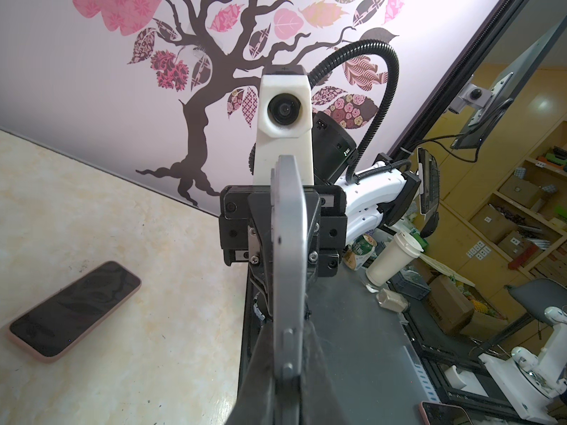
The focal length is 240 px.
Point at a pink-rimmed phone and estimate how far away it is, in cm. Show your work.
Position in the image: (75, 309)
Edge pixels: (62, 288), (91, 331)
Size in the image = √((91 - 62)² + (331 - 288)²) = 52 px
Real size ≈ 7.7 cm
Distance from the camera = focal length × real size / size in the image = 240 × 7.7 / 52 = 35.5 cm
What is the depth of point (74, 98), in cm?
57.8
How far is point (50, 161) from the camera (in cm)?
53.2
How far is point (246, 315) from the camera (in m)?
0.479
